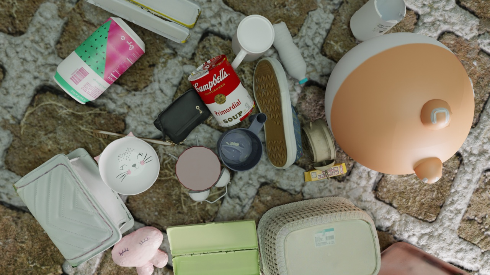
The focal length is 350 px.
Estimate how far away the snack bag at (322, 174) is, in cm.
78.8
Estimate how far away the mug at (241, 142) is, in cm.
71.4
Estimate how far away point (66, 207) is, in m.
0.63
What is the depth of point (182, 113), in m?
0.69
